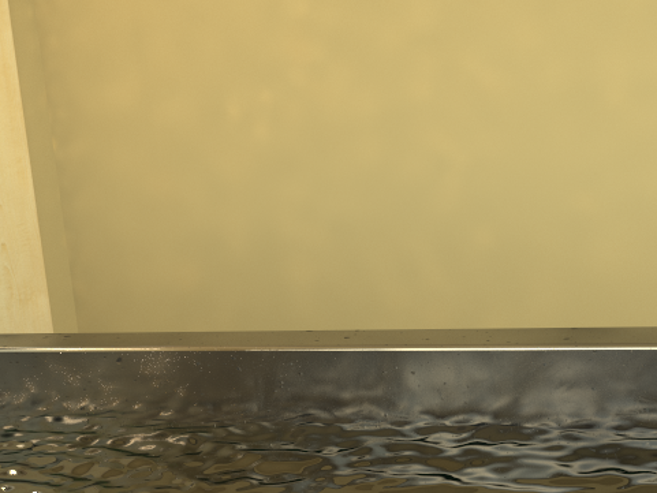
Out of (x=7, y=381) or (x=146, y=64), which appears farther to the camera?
(x=146, y=64)

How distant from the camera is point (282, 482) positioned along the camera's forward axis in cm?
153

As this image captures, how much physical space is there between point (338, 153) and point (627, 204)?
3.27ft

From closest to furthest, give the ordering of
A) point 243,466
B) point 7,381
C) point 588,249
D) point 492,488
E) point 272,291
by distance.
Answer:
point 492,488, point 243,466, point 7,381, point 588,249, point 272,291

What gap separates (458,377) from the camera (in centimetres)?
166

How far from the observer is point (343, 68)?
417cm

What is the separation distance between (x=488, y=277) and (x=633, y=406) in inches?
100

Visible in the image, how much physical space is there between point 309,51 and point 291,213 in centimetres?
58

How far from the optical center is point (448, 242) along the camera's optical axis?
163 inches

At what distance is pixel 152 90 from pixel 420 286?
123cm

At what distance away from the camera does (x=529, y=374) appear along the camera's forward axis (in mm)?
1626

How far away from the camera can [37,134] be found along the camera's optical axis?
4.57 metres

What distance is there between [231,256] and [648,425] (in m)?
2.99

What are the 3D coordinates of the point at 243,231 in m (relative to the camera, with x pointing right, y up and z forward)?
(-0.31, 0.06, 4.43)

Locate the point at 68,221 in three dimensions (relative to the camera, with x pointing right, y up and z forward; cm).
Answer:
(-101, 10, 470)

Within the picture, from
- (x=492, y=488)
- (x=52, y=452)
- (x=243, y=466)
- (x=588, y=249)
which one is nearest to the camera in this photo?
(x=492, y=488)

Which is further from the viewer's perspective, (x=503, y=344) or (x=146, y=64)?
(x=146, y=64)

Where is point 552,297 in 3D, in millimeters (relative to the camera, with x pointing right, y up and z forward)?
(742, -167, 4054)

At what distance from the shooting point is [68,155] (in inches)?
183

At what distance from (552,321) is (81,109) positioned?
75.9 inches

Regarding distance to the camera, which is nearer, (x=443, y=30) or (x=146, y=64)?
(x=443, y=30)

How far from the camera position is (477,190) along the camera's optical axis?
4078 mm

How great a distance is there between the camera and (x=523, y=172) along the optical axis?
4.01 m
